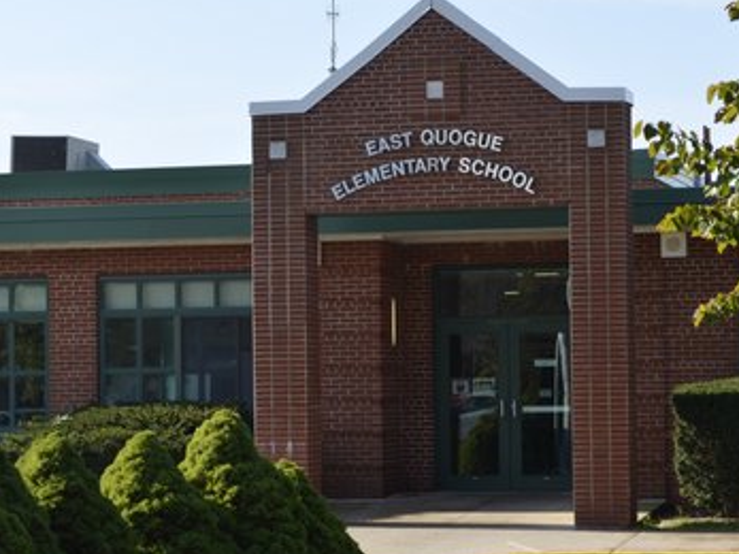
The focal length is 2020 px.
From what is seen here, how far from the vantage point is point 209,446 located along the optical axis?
1363 cm

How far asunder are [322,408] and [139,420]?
2.90m

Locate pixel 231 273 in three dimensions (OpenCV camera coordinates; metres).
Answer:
(-1.88, -0.04, 27.53)

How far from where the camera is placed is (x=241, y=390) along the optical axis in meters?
27.7

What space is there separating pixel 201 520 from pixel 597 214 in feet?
38.1

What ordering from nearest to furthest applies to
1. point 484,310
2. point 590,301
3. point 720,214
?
point 720,214, point 590,301, point 484,310

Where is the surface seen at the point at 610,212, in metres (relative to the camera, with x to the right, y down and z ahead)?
(2.78, -0.75, 23.39)

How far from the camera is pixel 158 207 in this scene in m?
26.8

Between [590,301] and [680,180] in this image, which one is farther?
[680,180]

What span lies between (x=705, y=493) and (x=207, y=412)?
245 inches

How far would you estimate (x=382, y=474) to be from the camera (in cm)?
2690

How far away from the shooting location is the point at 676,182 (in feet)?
94.3

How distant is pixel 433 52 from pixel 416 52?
22 centimetres

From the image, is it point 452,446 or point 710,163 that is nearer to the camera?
point 710,163

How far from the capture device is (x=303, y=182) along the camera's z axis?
24.4 m

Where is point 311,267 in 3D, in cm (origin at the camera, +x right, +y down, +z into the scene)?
(-70, -12, 2461)

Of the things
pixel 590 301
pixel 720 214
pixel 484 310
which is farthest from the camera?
pixel 484 310

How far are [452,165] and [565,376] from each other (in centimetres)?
481

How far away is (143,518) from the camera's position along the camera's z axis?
495 inches

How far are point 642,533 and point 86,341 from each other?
29.3 ft

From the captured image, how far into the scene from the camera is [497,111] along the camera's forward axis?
939 inches

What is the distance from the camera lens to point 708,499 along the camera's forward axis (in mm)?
23761

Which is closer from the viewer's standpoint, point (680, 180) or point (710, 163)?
point (710, 163)
